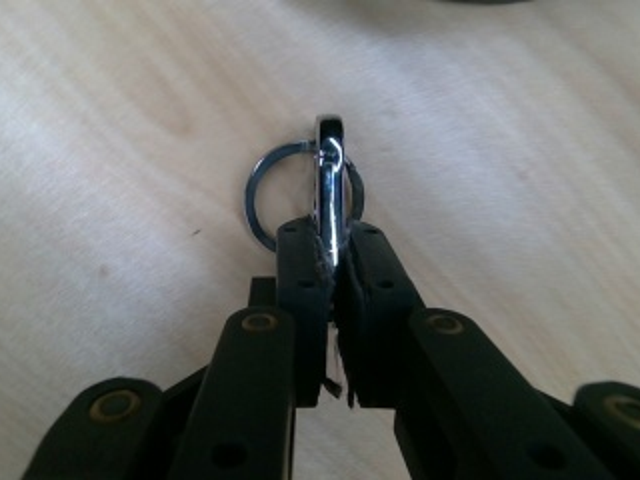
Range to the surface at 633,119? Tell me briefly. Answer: Depth: 0.126 metres.
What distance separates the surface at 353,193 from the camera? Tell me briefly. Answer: 0.112 metres.
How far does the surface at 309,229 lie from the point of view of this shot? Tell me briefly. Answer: 0.091 metres, roughly.
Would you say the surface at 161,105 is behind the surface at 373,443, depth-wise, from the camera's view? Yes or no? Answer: no
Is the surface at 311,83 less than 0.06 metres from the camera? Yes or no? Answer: no
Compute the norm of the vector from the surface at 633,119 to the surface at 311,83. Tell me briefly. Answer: They're about 0.091 metres apart.
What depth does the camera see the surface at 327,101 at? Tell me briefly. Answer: 0.109 metres, roughly.
